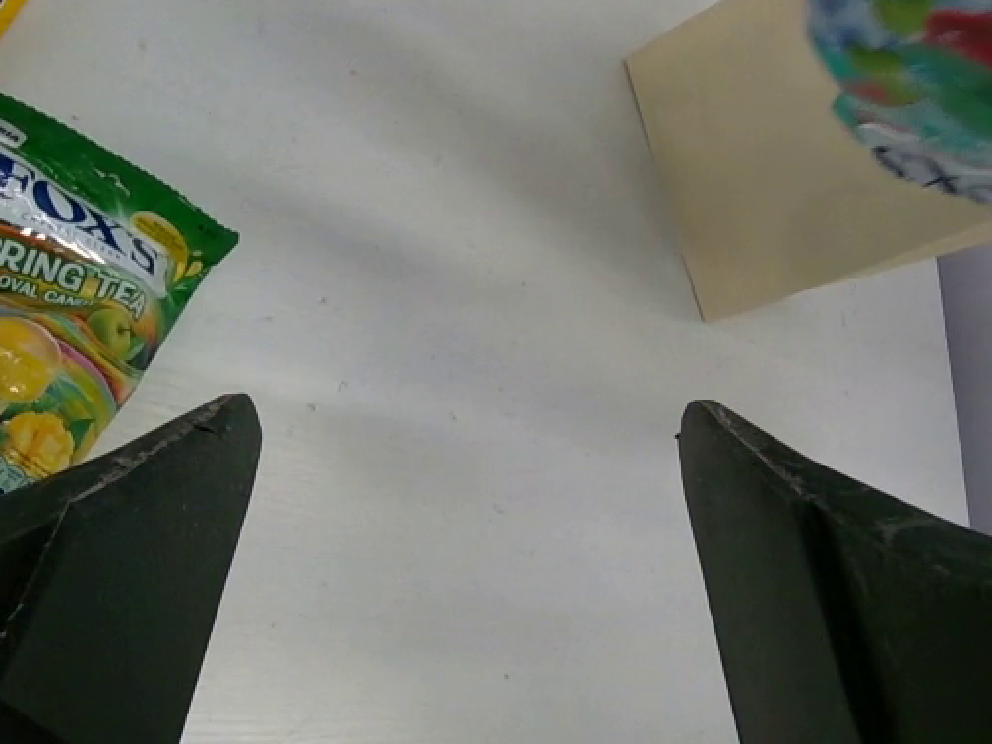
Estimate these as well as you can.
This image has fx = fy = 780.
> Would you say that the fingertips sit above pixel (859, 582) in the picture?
yes
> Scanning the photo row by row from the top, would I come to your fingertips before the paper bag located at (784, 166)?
no
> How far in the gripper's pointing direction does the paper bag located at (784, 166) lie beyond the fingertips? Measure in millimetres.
309 mm
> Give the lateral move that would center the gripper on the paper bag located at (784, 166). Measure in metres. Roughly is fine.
0.19 m right
